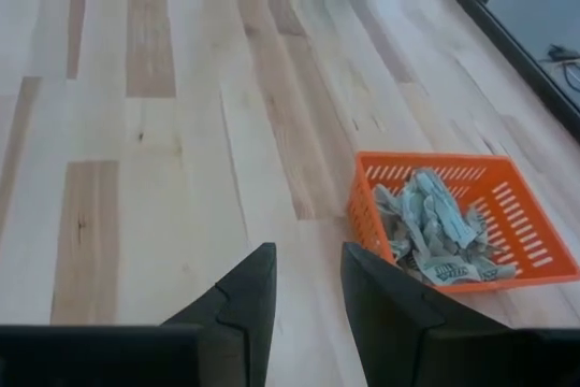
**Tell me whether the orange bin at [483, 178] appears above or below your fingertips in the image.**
In the image, the orange bin at [483, 178] is above the fingertips.

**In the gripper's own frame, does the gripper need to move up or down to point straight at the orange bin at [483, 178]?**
It's down in the gripper's frame.

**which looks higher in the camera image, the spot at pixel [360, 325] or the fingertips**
The fingertips are higher in the camera image.

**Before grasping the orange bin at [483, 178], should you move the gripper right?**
yes

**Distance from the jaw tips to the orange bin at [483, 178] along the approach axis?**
Still 20.5 cm.

